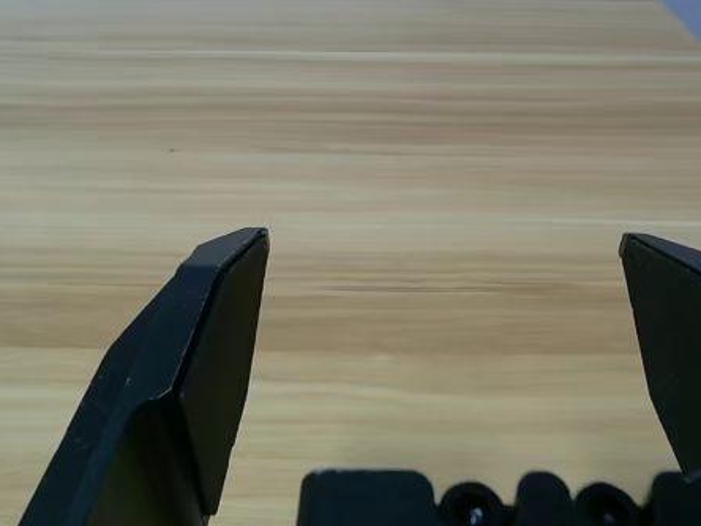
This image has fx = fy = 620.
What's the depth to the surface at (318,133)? Depth: 35.0 centimeters.
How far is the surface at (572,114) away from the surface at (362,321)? 20.3 centimeters
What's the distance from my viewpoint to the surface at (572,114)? The surface at (572,114) sits about 35.5 centimeters away.
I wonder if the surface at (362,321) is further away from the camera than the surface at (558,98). nope
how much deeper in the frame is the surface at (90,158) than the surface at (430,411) Roughly 14.3 centimeters.
